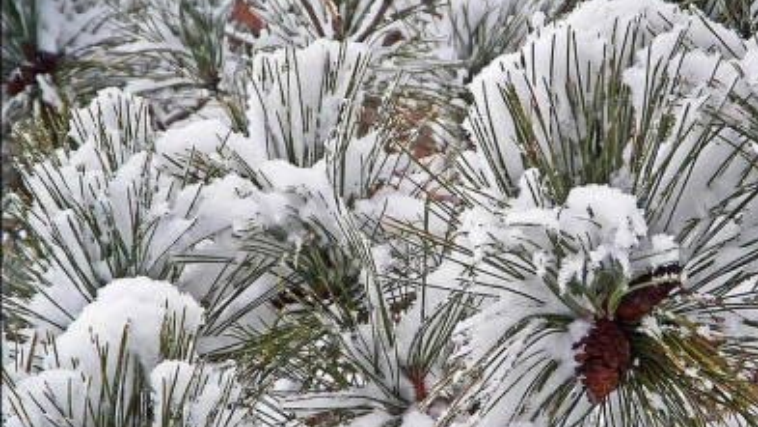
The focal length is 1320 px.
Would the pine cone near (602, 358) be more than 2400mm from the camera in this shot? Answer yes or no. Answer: No
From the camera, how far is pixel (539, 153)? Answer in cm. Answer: Approximately 116.9cm
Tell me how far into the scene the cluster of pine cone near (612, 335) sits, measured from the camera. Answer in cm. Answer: Approximately 118.6cm
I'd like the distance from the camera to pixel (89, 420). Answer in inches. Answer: Approximately 47.8in
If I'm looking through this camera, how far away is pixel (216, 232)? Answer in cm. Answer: Approximately 141.1cm
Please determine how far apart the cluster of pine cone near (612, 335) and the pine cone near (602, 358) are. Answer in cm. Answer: Approximately 2.5cm
